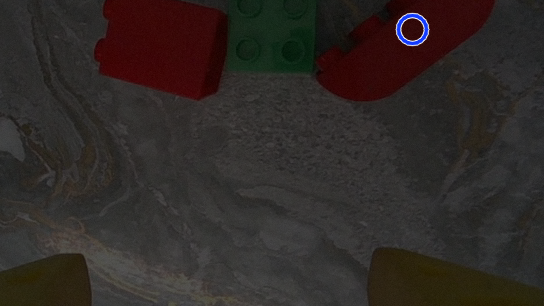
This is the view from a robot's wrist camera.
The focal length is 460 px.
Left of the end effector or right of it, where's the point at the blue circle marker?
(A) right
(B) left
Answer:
A
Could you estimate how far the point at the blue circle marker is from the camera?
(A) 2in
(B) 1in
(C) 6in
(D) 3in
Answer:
C
